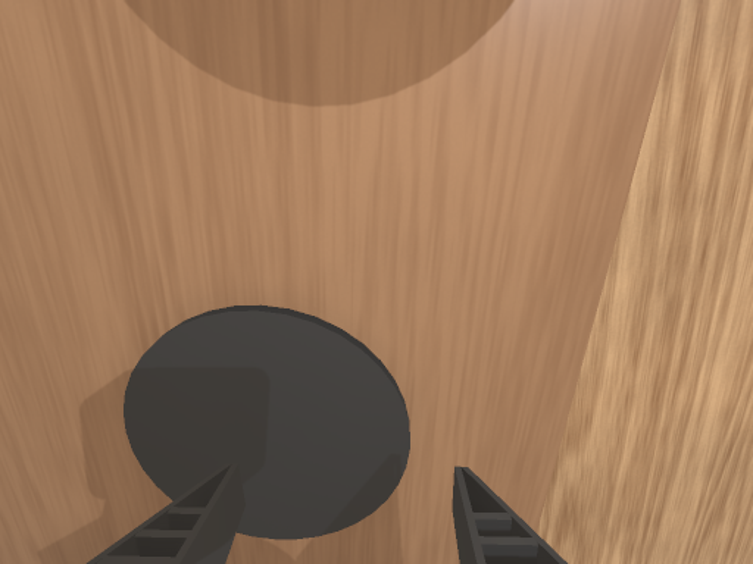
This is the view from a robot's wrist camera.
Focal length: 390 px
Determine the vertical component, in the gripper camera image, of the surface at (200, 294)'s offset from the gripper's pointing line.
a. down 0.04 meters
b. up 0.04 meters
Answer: b
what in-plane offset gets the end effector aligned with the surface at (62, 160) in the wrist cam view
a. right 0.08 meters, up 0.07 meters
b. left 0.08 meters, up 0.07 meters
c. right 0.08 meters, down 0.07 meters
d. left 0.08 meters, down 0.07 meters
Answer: b
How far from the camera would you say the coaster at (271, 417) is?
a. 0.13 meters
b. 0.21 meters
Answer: a
